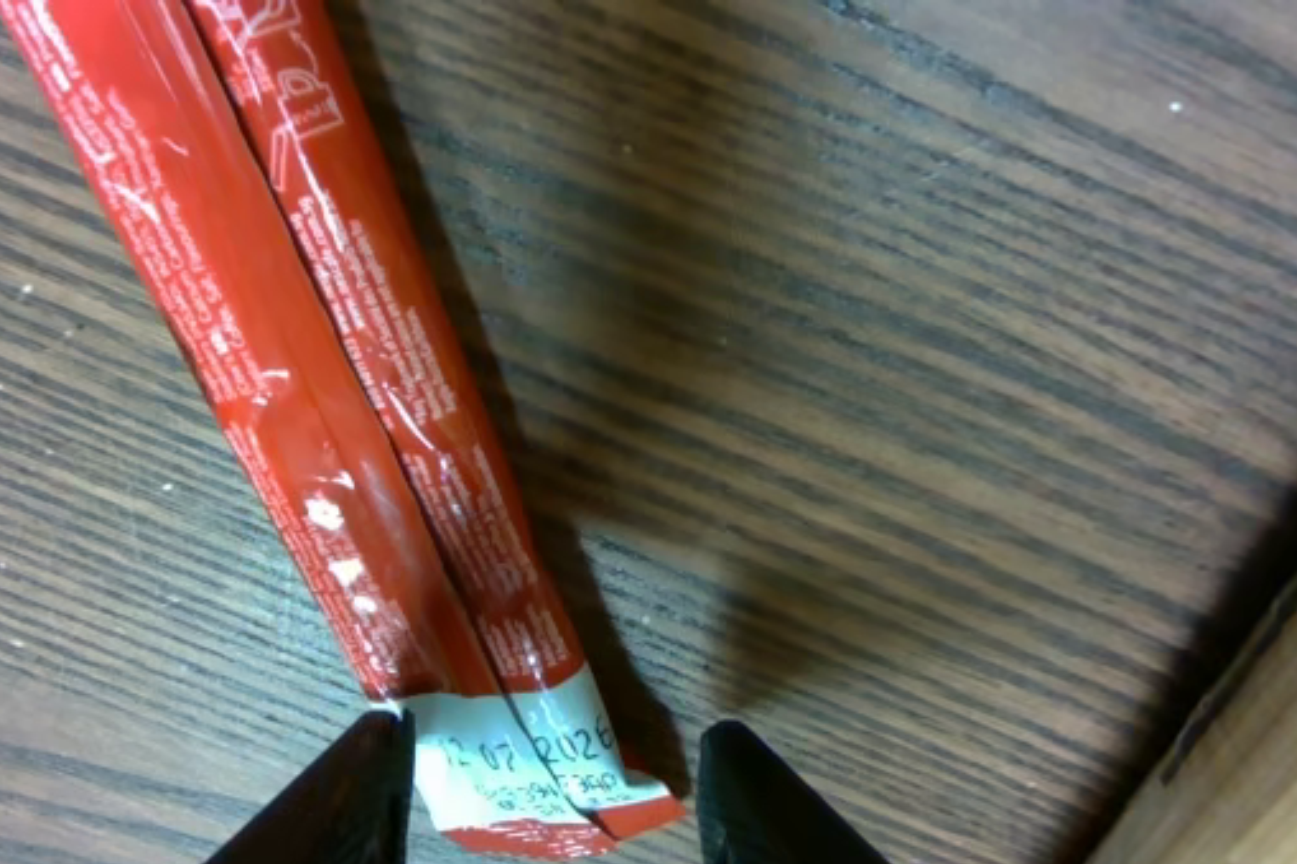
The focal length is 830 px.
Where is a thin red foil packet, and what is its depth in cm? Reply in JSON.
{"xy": [243, 187], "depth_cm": 7.7}
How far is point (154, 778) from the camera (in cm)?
12.1
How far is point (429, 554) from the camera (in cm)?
9.0
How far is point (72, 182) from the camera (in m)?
0.086
